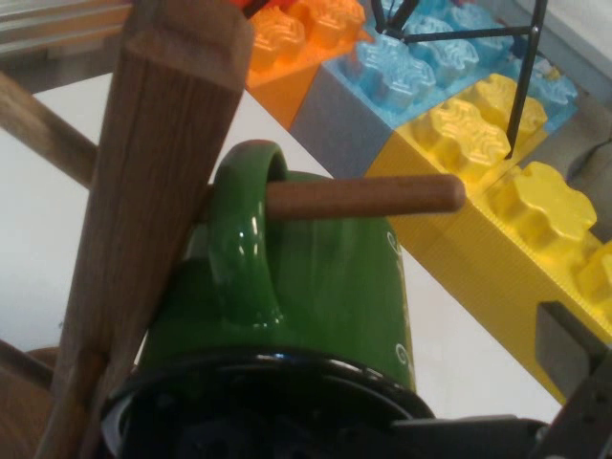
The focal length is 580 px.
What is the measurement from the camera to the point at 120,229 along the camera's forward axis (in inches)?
5.07

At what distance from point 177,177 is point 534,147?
1024mm

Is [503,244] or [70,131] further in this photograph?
[503,244]

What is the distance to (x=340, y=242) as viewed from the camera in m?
0.158

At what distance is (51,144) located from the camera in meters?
0.123

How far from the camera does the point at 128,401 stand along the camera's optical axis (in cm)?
13.7

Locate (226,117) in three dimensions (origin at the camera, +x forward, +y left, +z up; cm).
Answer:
(10.6, 1.5, 2.1)

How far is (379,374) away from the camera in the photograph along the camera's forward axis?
0.134 metres

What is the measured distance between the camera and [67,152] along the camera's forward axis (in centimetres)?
12.4

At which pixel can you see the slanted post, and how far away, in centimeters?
(158, 190), 12.0 centimeters

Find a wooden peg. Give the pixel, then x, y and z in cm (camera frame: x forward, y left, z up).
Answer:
[368, 196], at (12.9, -1.4, 0.7)

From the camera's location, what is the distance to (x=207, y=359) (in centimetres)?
12.7

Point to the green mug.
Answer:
(325, 296)

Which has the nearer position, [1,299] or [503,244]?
[1,299]

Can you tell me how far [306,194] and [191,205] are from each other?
0.026 metres

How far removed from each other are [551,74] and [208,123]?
1.190 m

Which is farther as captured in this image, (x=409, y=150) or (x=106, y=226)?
(x=409, y=150)

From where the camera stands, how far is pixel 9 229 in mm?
405

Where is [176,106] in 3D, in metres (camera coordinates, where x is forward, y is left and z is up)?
(0.104, 0.023, 0.022)

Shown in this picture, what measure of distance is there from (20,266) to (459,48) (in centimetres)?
89.4
